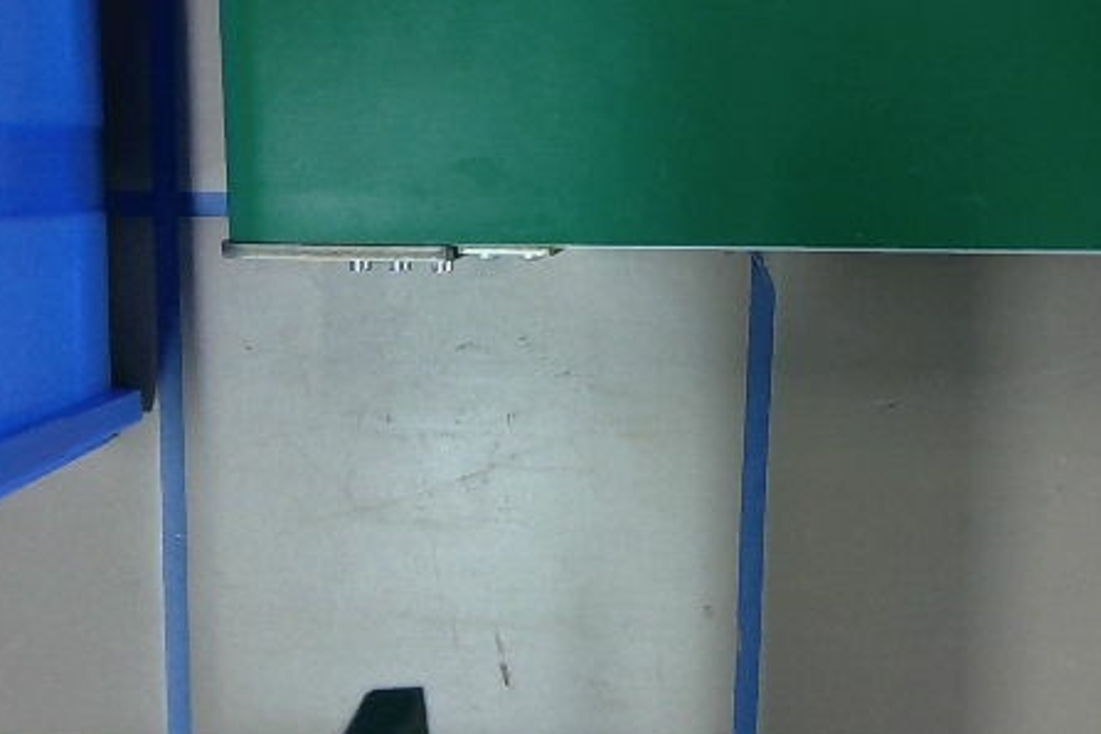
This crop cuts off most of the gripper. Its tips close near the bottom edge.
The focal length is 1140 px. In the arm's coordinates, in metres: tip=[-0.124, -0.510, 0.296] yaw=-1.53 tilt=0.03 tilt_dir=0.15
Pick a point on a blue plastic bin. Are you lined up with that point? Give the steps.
Blue plastic bin: pixel (11, 395)
Going straight down, the gripper lands at: (738, 380)
Offset right in the image ≈ -0.250 m
Offset up in the image ≈ 0.012 m
Image right, in the arm's axes = (cos(yaw), sin(yaw)) = (cos(-1.53), sin(-1.53)) = (0.041, -0.999)
Image up, in the arm's axes = (-sin(yaw), cos(yaw)) = (0.999, 0.041)
Move = offset right · image right + offset up · image up = -0.250 · (0.041, -0.999) + 0.012 · (0.999, 0.041) = (0.002, 0.250) m
New position = tip + move = (-0.124, -0.510) + (0.002, 0.250) = (-0.122, -0.260) m
Distance to move = √(0.002² + 0.250²) = 0.250 m
Lined up (within 0.02 m)? 0.250 ≥ 0.02, so no
